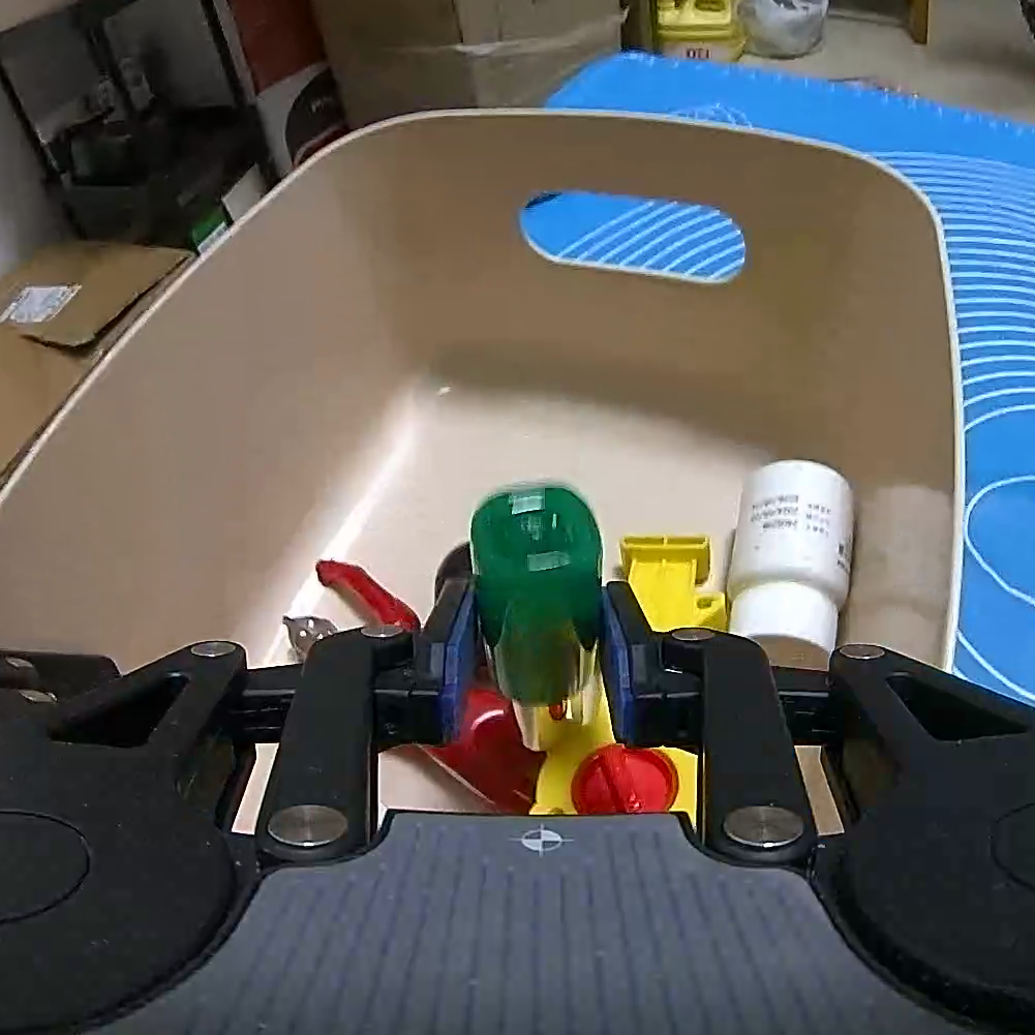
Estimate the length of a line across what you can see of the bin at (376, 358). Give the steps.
Real size ≈ 16.0 cm
Edge pixels: (435, 114), (436, 566)
Size in the image = √((436 - 435)² + (566 - 114)²) = 452 px
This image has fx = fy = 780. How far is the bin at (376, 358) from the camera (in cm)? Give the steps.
Distance = focal length × real size / size in the image = 780 × 16.0 / 452 = 27.6 cm
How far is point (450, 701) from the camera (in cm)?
9.2
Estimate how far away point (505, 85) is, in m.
0.92
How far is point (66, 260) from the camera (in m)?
0.94
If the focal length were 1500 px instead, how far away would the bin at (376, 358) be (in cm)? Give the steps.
Distance = focal length × real size / size in the image = 1500 × 16.0 / 452 = 53.1 cm
